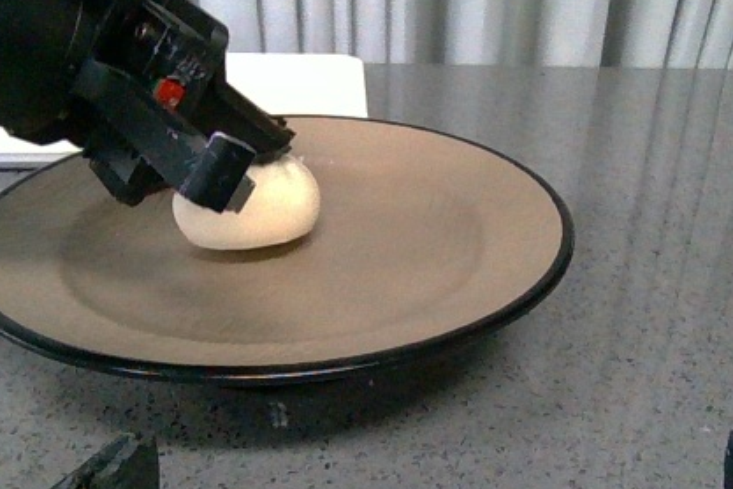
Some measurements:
forward TCP travel left to the plate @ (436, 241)	18.9 centimetres
sideways move to the plate	1.9 centimetres to the right
